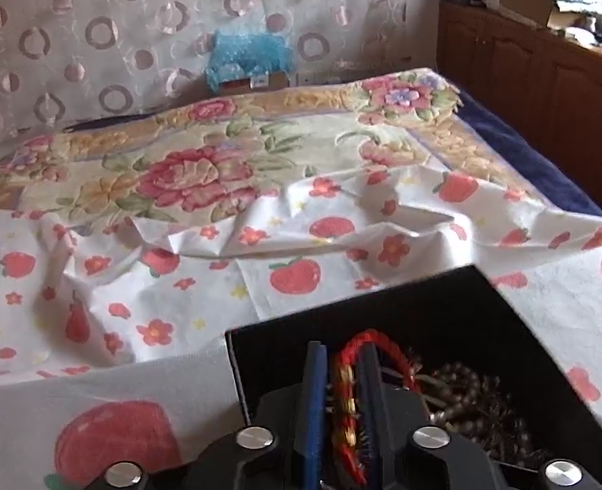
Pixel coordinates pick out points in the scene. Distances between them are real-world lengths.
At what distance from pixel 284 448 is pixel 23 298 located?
0.731 metres

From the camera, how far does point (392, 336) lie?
202mm

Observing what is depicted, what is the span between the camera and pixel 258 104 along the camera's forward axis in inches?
47.20

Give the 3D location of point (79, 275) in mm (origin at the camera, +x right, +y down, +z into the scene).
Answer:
(-375, 51, 651)

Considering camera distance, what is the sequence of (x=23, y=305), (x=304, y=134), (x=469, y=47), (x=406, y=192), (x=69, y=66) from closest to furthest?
(x=23, y=305) → (x=406, y=192) → (x=304, y=134) → (x=69, y=66) → (x=469, y=47)

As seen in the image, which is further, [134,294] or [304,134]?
[304,134]

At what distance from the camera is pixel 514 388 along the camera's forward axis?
175 mm

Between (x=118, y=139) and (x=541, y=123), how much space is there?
1504mm

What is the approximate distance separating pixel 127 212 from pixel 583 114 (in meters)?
1.454

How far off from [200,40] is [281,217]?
4.361 ft

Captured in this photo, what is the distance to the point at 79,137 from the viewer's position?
3.632 ft

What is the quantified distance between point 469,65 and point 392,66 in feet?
1.277

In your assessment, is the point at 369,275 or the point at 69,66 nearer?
the point at 369,275

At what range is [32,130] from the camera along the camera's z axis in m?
1.676

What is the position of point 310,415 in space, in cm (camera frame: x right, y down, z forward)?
(0.2, 3.7, 8.7)

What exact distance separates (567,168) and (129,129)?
1514mm

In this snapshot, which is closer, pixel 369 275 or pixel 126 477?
pixel 126 477

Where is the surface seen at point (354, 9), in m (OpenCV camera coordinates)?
(0.224, -1.090, 1.753)

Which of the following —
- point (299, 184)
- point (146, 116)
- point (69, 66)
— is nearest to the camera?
point (299, 184)

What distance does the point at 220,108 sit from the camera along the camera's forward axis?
3.925ft

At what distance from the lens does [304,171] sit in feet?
3.067

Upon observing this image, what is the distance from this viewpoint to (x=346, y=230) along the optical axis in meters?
0.746

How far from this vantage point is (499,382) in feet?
0.605
